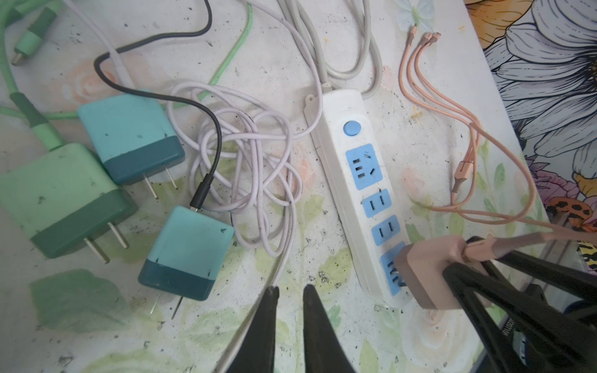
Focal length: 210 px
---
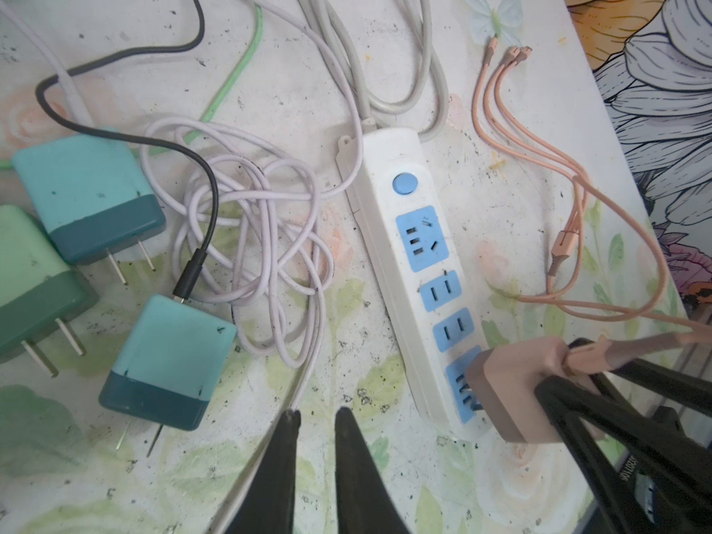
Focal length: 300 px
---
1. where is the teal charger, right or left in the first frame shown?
Left
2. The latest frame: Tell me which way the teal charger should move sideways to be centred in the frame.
Right
